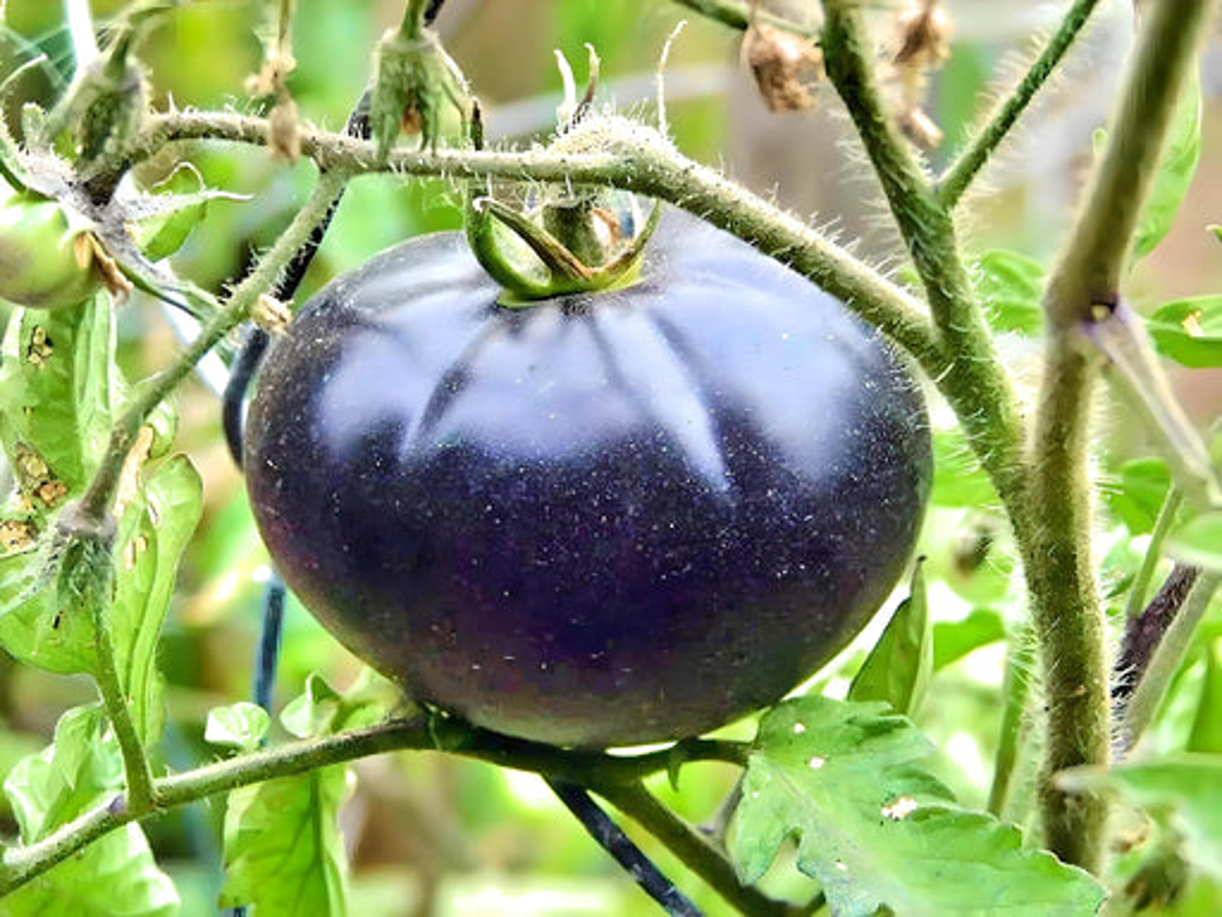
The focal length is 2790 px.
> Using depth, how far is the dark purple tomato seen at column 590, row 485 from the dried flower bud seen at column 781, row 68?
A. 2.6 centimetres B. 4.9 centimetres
B
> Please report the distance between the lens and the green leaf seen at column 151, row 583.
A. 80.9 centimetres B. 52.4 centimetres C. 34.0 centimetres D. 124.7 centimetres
C
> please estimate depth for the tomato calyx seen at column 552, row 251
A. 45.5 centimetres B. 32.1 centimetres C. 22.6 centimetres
B
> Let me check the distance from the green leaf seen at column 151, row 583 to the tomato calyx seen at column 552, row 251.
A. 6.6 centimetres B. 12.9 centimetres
A
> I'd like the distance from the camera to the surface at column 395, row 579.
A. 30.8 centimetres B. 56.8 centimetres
A
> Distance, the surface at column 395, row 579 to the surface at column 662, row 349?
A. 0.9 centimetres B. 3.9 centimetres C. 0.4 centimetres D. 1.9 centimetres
B
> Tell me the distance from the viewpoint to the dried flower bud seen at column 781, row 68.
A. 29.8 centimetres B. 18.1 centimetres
A
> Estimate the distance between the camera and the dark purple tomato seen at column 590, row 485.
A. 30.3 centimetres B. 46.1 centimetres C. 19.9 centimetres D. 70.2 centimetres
A
